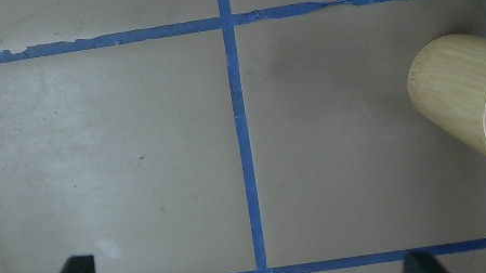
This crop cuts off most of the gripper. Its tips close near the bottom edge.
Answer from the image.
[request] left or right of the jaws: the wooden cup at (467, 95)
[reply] right
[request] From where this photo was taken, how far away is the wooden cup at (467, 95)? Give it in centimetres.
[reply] 33.0 centimeters
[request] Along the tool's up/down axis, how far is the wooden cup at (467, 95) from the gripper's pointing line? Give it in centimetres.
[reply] 3.4 centimeters up
